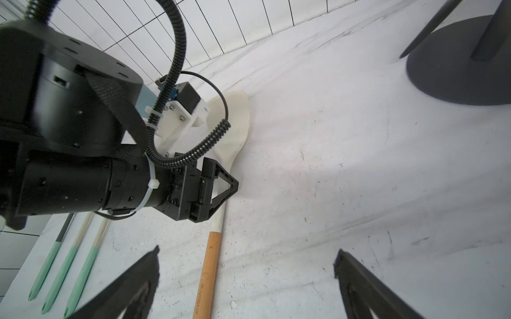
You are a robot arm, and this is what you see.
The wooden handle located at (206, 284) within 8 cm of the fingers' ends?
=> no
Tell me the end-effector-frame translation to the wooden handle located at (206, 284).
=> left by 5.4 cm, down by 14.7 cm, forward by 7.5 cm
